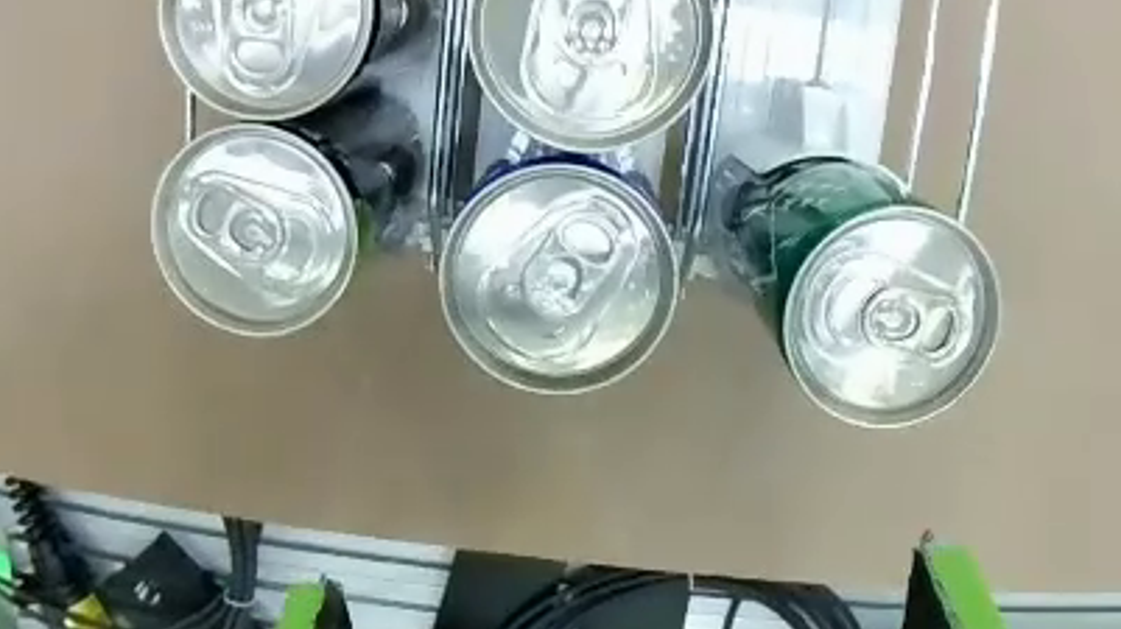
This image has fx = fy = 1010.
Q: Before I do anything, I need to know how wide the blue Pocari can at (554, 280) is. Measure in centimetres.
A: 5.1 centimetres
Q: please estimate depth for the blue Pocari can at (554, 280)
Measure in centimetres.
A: 21.7 centimetres
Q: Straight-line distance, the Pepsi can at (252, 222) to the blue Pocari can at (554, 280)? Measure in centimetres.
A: 7.5 centimetres
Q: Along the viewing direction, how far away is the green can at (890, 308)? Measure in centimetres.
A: 21.7 centimetres
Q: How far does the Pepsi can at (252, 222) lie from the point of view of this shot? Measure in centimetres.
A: 23.2 centimetres
